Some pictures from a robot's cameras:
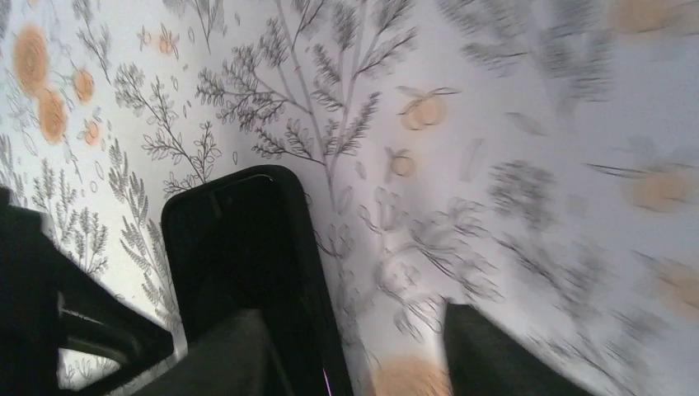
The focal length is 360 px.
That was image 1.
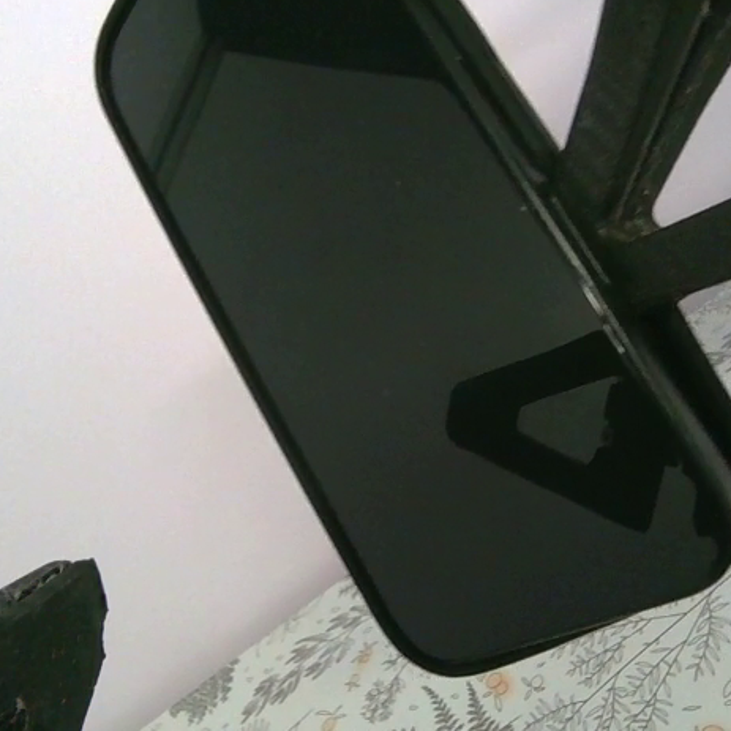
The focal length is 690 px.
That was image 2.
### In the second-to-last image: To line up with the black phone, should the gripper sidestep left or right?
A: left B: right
A

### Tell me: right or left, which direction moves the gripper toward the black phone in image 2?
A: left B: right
B

